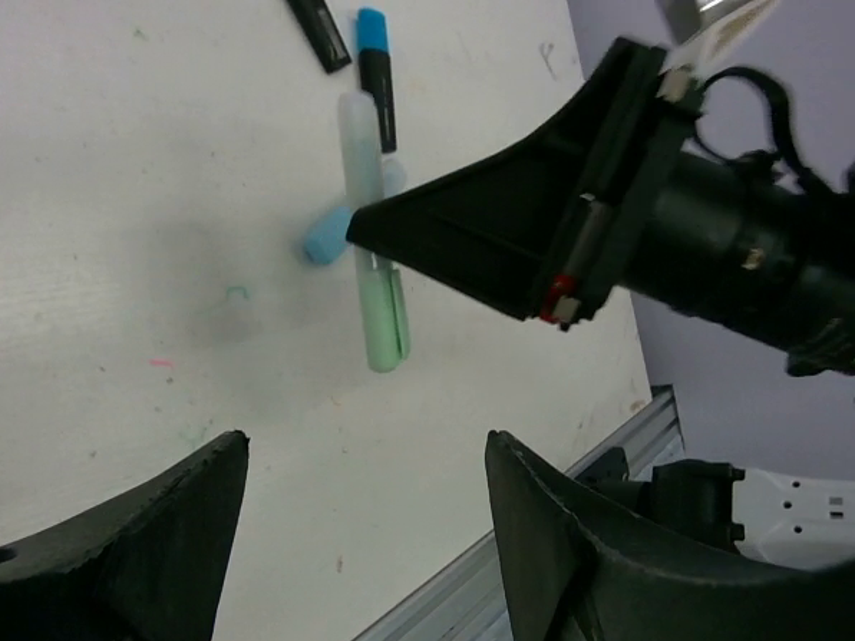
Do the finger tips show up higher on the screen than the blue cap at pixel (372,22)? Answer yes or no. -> no
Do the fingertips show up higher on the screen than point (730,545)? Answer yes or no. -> yes
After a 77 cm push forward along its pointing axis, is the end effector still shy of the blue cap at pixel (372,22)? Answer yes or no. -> no
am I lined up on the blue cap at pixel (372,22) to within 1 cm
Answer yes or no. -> no
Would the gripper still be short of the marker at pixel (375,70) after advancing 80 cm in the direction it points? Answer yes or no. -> no
